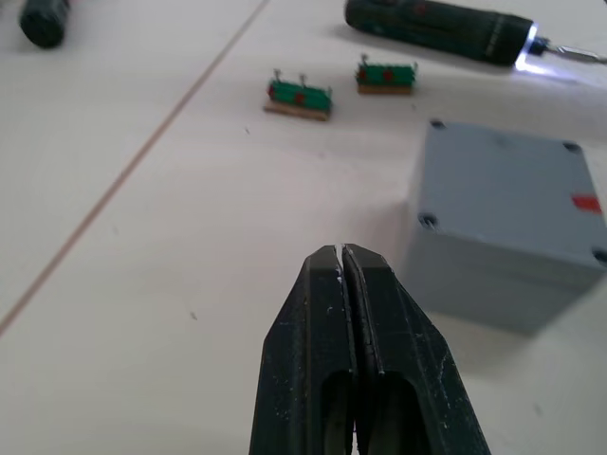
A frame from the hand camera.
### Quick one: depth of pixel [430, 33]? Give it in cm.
32.9 cm.

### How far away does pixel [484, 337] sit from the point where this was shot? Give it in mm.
170 mm from the camera.

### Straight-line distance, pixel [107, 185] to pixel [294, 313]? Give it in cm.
They're about 21.0 cm apart.

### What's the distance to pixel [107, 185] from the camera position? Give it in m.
Around 0.235 m.

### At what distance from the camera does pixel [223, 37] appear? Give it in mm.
365 mm, roughly.

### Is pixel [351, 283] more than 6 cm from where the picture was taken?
yes

